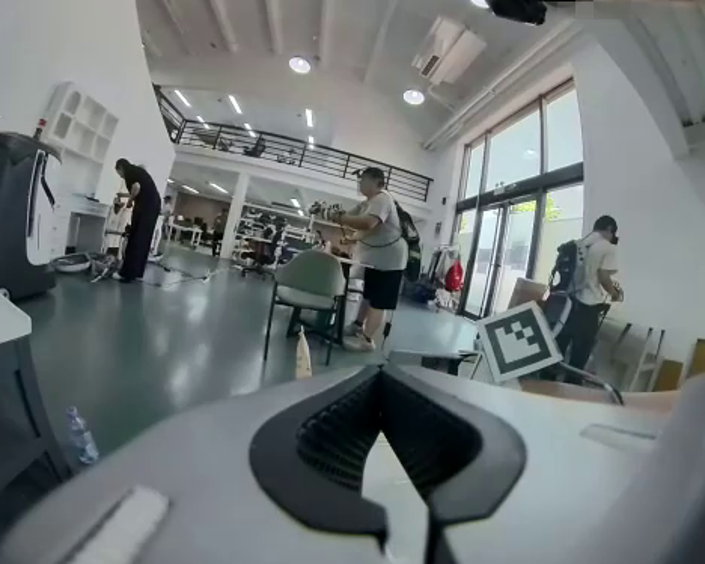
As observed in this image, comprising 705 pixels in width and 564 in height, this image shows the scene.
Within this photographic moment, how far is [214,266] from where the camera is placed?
167.00 inches

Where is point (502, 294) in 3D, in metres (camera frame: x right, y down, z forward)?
(2.645, 0.285, 3.550)

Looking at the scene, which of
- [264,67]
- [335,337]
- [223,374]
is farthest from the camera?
[264,67]

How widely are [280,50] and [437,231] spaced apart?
693.8 cm

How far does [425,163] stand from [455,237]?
2.766m

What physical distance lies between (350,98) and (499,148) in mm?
4533

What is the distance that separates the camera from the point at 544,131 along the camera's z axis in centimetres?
259.7

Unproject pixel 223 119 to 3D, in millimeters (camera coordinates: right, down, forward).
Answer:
(-5080, -5949, 6854)

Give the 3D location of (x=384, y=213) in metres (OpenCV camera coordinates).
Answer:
(0.261, -0.564, 1.793)

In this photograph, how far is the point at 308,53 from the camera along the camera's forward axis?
454.0 centimetres

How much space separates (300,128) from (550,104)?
766.3 cm

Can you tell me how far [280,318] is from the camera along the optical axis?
2361 millimetres

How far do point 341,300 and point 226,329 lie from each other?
99.5cm

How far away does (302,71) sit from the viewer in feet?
13.330

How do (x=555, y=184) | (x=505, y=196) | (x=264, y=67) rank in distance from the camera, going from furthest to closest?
(x=264, y=67) > (x=505, y=196) > (x=555, y=184)

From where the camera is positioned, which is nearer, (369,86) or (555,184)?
(555,184)

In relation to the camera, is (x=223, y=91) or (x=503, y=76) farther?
(x=223, y=91)

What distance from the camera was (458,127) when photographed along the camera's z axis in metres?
4.643

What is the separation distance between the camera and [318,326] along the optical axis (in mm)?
2228

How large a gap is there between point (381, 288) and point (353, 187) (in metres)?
4.548

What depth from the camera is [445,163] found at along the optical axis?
562.4 cm

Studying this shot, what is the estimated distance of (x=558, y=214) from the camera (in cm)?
251.7

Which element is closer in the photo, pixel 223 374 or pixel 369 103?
pixel 223 374
